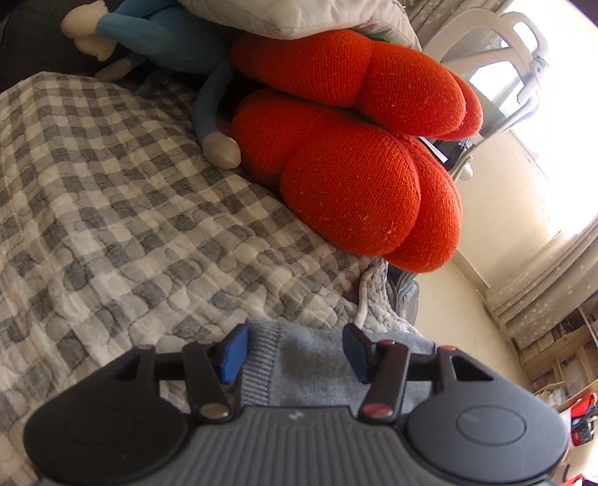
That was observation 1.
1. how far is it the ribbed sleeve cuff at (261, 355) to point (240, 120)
24.9 centimetres
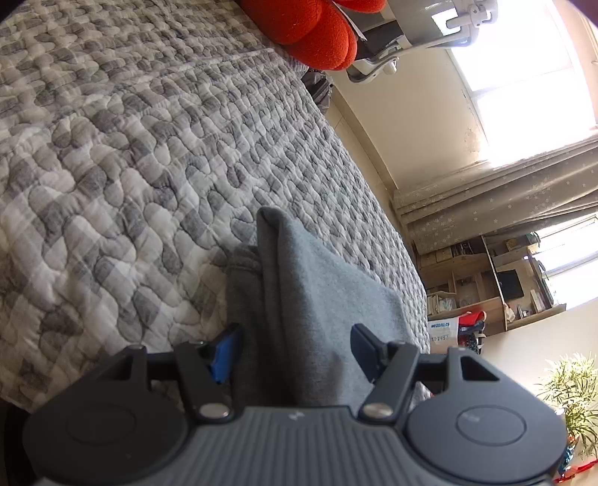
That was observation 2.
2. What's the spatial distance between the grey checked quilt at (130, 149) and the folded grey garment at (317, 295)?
14.4 centimetres
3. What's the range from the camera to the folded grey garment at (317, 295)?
16.6 centimetres
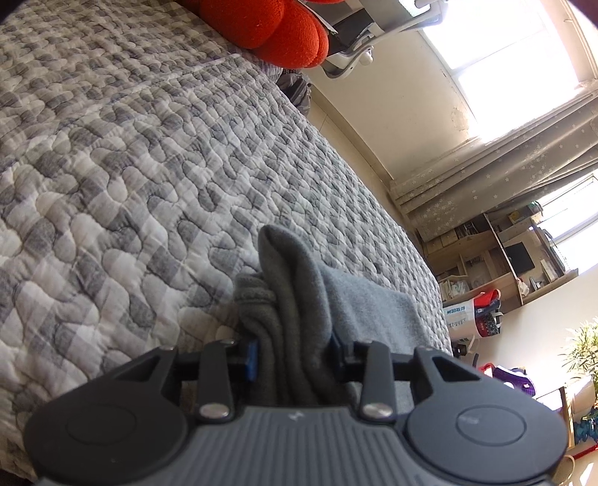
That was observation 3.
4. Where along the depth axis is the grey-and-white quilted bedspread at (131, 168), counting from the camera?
14.0 centimetres
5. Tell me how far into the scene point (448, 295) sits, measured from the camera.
197.8 centimetres
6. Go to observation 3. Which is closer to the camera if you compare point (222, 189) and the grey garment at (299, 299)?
the grey garment at (299, 299)
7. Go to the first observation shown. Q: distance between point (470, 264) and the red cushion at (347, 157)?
218.2 centimetres
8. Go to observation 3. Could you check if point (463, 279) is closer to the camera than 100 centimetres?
no
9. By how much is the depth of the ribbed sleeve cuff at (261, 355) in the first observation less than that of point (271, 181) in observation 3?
10.0 centimetres
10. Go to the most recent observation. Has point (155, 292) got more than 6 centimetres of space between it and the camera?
yes
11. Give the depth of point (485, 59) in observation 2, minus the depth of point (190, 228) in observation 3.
120.9 centimetres
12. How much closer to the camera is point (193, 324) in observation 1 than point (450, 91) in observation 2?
152.7 centimetres
